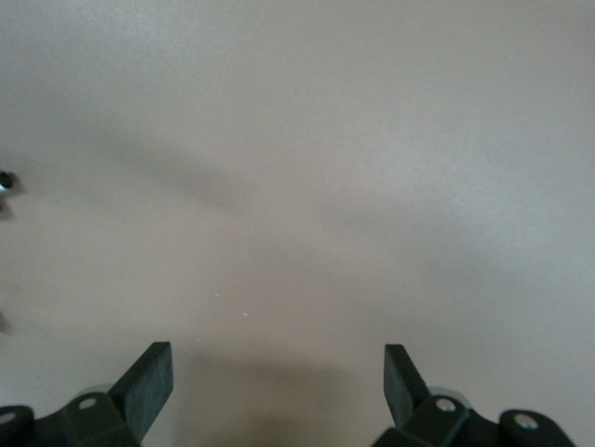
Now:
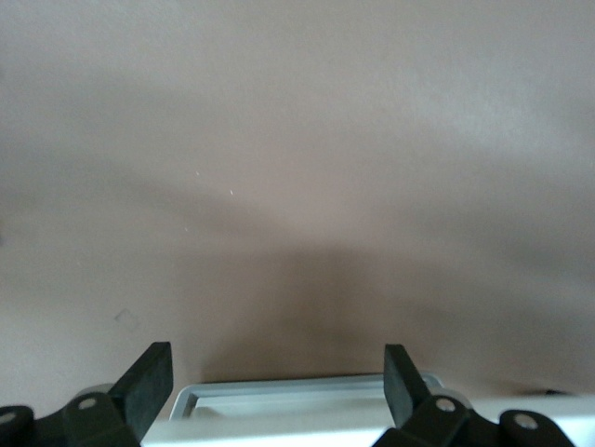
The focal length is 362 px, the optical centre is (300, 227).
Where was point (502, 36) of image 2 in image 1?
[488, 223]
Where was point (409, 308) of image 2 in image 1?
[381, 420]
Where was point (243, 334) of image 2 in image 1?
[231, 430]
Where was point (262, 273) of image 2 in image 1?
[259, 381]
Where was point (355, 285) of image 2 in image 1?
[338, 398]
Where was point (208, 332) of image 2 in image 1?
[199, 426]
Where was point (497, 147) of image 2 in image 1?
[472, 304]
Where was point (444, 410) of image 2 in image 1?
on the gripper
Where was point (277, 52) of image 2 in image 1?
[305, 209]
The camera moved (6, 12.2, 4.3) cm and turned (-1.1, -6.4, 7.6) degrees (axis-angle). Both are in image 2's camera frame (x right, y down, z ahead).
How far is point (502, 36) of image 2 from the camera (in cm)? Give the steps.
In image 1: (488, 223)
Lens distortion: small
Without the rotation = (488, 223) rotated by (1.1, 6.4, -7.6) degrees = (540, 186)
Parallax in y = 186 - 36 = 150 px
Pixels from centre = 186 - 227 = -41 px
Depth = (focal length · move down - pixels from centre · move ahead) / parallax = (362 · 12.2 - (-41) · 4.3) / 150 = (4416.4 - (-176.3)) / 150 = 4592.7 / 150 = 30.6 cm
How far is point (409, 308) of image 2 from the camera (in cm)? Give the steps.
In image 1: (381, 420)
Lens distortion: small
Without the rotation = (381, 420) rotated by (1.1, 6.4, -7.6) degrees = (449, 403)
Parallax in y = 403 - 308 = 95 px
Pixels from centre = 403 - 227 = 176 px
Depth = (focal length · move down - pixels from centre · move ahead) / parallax = (362 · 12.2 - 176 · 4.3) / 95 = (4416.4 - 756.8) / 95 = 3659.6 / 95 = 38.5 cm
